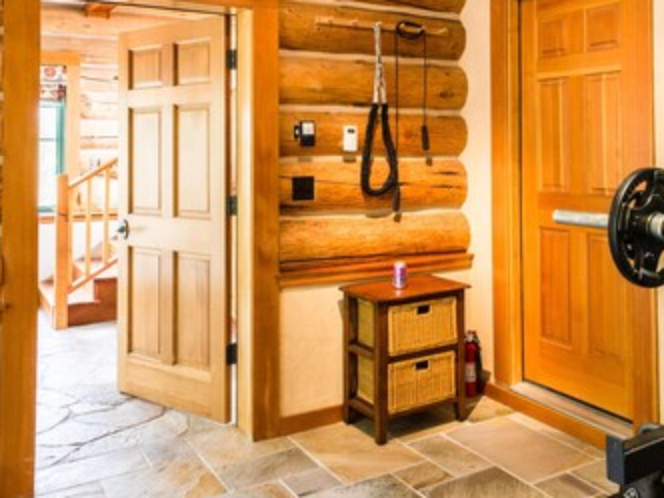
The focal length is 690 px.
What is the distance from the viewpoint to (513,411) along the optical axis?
3.88 m

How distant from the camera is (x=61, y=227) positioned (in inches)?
244

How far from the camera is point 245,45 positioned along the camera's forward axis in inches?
140

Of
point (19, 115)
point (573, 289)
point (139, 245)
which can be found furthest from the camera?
point (139, 245)

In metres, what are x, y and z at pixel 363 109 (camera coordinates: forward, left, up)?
(3.82, -0.18, 0.78)

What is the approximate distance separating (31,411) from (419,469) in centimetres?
170

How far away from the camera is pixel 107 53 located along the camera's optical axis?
766 cm

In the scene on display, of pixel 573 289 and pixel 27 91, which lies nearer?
pixel 27 91

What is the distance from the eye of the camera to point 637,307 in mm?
3075

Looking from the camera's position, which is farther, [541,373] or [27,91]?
[541,373]

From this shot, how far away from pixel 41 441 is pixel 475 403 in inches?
90.4

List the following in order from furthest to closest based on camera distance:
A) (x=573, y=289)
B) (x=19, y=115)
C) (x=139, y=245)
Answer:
(x=139, y=245)
(x=573, y=289)
(x=19, y=115)

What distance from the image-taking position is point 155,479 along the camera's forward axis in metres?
3.31

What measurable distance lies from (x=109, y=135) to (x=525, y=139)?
5439 millimetres

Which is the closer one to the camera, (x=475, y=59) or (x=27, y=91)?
(x=27, y=91)

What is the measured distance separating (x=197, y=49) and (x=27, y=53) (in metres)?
0.99

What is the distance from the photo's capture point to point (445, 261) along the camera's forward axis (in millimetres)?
4043

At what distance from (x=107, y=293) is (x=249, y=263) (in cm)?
339

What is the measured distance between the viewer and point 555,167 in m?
3.63

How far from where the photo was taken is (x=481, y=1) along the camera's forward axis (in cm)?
392

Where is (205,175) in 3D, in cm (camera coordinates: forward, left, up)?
(383, 67, 41)

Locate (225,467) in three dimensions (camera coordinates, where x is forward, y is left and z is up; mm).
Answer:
(3393, 480, -1010)

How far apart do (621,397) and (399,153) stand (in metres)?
1.77
